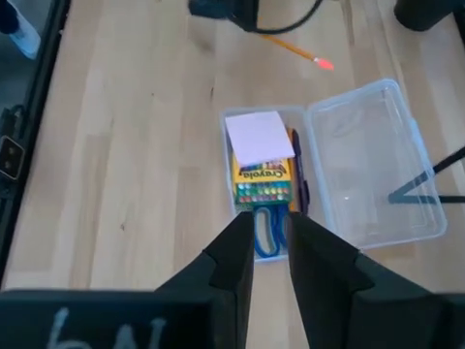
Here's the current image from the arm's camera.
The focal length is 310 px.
- Distance of the blue-handled scissors at (267, 233) from the lens? Give it in cm. Use a full sentence.
- The estimated depth of the blue-handled scissors at (267, 233) from the camera is 42.1 centimeters.
- Which direction along the image's vertical axis must the gripper shift to point at the blue-handled scissors at (267, 233)? Use a full sentence.
- In the camera picture, the vertical way to aim at the blue-handled scissors at (267, 233) is down.
- Is the gripper pointing at the green-yellow crayon box at (264, 174) tightly enough, meaning within 4 centimeters?
- no
- Looking down the gripper's axis, how far ahead of the tips is the green-yellow crayon box at (264, 174)? Give it in cm. Use a full sentence.
- Moving straight along its axis, the tool tip reaches the level of the green-yellow crayon box at (264, 174) after 28.2 centimeters.
